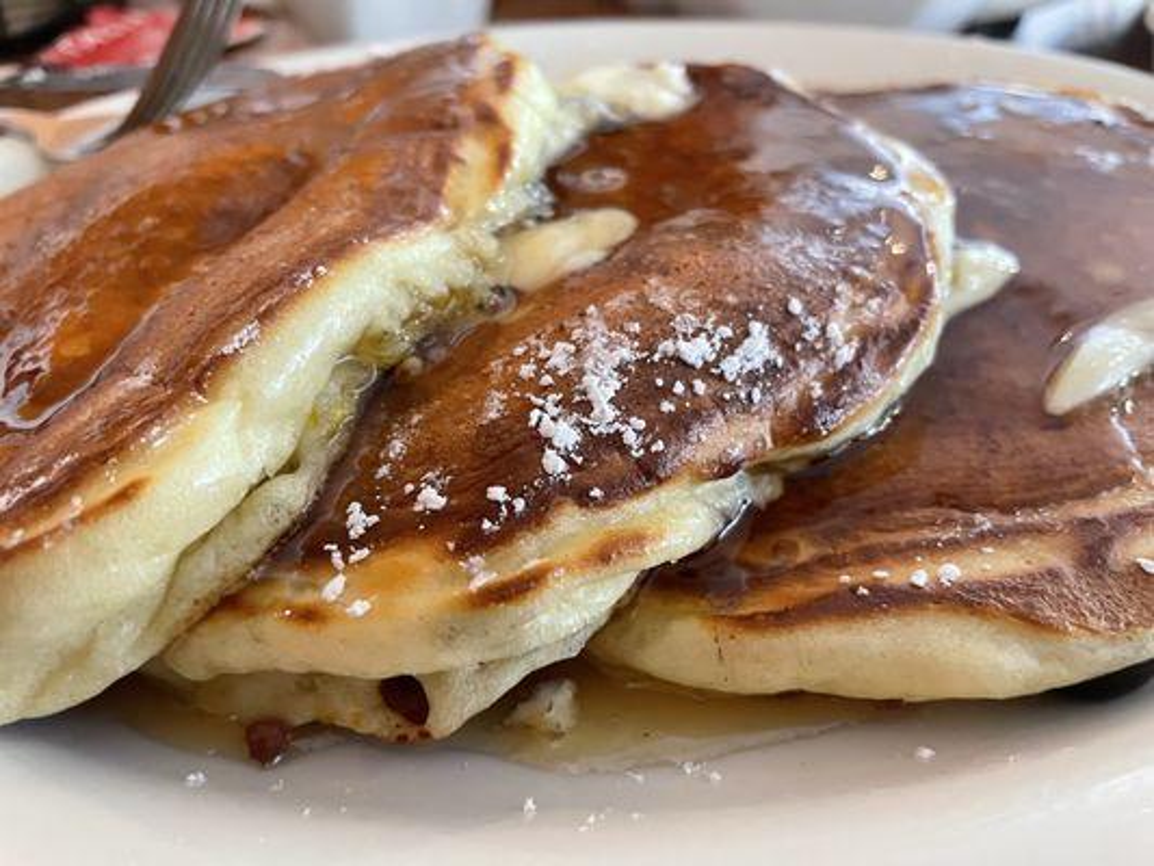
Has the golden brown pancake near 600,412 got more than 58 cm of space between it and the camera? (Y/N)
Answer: N
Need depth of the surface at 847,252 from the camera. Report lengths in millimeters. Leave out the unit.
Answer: 262
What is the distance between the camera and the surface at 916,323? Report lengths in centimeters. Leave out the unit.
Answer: 26
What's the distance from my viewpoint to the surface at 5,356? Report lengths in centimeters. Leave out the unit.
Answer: 26
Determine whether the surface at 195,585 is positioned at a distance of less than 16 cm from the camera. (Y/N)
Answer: N
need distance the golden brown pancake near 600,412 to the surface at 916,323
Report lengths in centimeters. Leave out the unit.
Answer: 5
